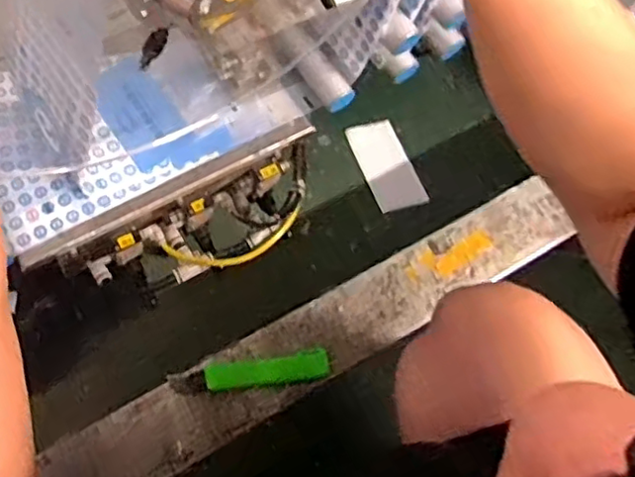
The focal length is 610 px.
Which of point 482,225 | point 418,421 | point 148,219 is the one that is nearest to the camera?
point 418,421

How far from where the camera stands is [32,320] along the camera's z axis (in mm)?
828

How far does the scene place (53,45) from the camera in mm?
495

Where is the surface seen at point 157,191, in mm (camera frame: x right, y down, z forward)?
(-192, -55, 713)

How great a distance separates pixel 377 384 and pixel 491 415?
0.201 m

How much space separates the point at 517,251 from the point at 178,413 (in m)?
0.449

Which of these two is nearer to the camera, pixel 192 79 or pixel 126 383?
pixel 192 79

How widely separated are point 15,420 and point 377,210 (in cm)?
70.6

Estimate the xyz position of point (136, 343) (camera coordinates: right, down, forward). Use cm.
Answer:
(-26.8, 15.4, 89.4)

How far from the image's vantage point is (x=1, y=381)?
380mm

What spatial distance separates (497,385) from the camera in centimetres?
54.0

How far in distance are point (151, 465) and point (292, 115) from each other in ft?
1.410

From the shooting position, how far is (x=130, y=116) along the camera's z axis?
71.8cm

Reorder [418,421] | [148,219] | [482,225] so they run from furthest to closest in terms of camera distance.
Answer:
[482,225], [148,219], [418,421]

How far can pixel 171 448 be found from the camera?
63.0cm

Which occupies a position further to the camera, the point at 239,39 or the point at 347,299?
the point at 239,39

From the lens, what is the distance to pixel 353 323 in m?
0.740

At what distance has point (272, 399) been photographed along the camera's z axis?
0.688 meters

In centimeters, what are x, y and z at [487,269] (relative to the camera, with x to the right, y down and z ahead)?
(18.7, 3.0, 81.1)

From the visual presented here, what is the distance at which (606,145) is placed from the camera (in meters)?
0.387

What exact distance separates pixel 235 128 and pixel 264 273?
27.1cm

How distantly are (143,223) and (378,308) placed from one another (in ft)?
0.937
